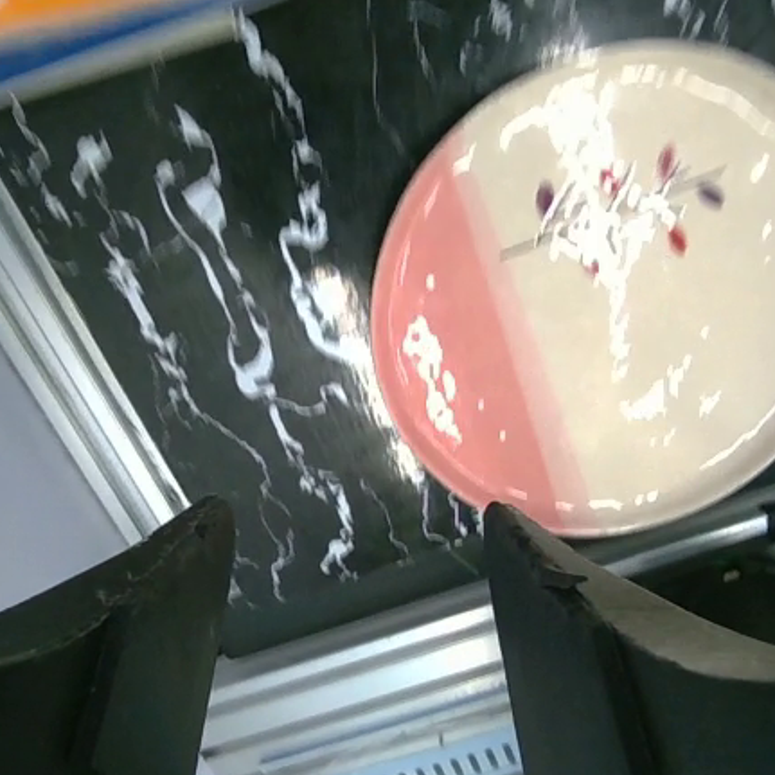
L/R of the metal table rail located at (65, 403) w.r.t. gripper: Left
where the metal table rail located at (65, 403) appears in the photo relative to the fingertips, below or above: Above
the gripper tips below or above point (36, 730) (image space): Above
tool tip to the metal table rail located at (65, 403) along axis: 139 millimetres
